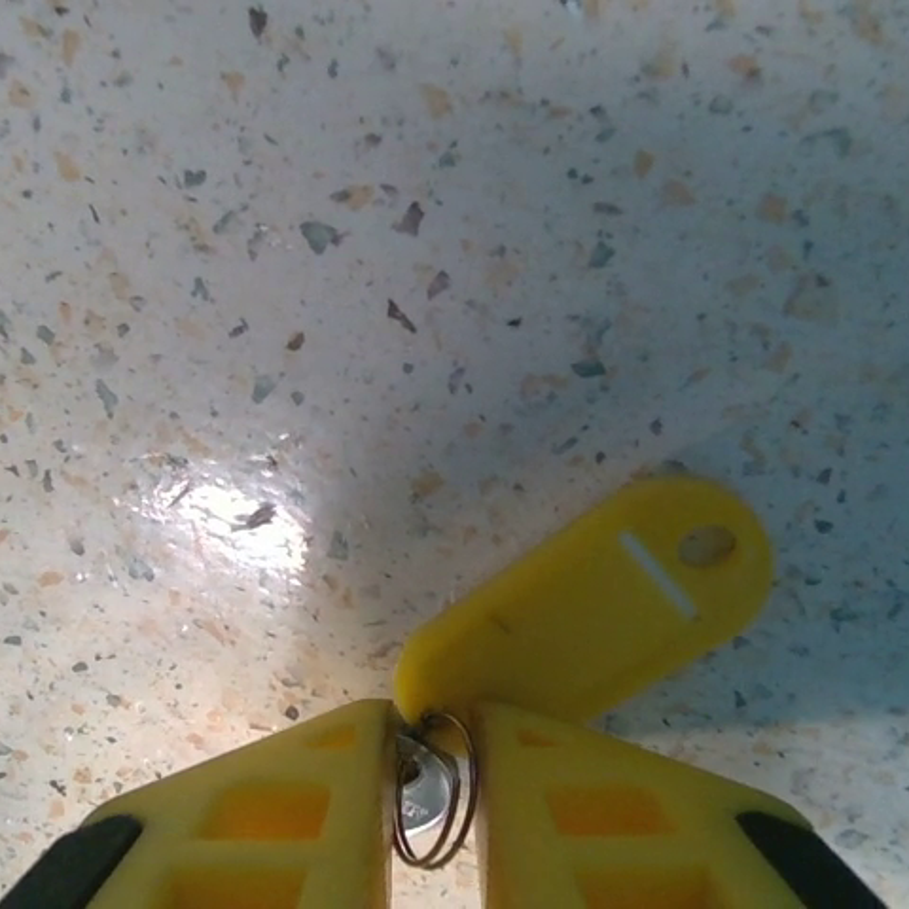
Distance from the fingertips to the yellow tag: 2.7 cm.
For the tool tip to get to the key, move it 0.2 cm left, 1.1 cm down and 0.2 cm back.
